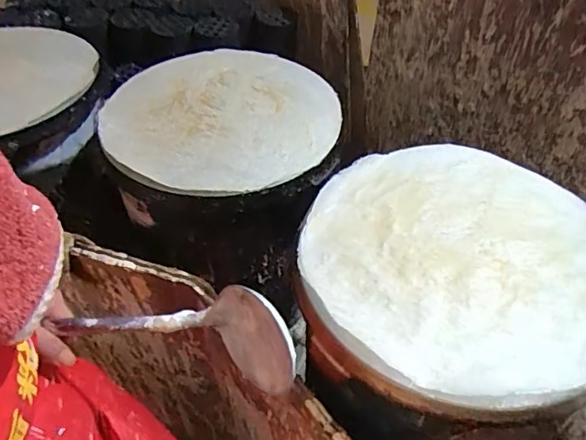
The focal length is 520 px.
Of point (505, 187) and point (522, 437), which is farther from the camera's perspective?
point (505, 187)

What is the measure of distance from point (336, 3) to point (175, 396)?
3.049 feet

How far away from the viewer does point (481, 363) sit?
0.521 m

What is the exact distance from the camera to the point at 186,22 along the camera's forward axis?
1.207 metres

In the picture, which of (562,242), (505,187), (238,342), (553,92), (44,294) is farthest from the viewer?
(553,92)

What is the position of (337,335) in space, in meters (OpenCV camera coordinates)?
(0.048, 0.124, 0.553)

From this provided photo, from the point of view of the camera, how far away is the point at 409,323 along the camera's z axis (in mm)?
556

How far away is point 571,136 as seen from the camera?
907 millimetres

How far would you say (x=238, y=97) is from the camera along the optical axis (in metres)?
0.859

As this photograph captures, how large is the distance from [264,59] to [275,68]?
33mm

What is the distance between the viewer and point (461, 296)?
577mm

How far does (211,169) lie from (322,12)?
2.185 ft

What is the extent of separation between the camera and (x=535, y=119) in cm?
97.1

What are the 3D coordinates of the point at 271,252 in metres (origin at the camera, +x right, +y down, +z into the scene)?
(-0.036, 0.054, 0.860)

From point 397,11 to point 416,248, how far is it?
100.0cm

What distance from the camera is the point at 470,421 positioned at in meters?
0.515

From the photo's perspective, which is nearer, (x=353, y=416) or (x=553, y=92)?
(x=353, y=416)

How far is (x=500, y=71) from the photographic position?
1047 mm

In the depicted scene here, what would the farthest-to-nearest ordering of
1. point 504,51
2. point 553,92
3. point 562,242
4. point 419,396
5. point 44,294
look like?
point 504,51
point 553,92
point 562,242
point 419,396
point 44,294

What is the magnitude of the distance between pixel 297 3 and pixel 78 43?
561 millimetres

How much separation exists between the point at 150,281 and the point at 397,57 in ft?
3.479

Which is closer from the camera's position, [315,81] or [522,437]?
[522,437]

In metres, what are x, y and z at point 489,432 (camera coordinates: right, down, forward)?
(0.207, 0.224, 0.547)
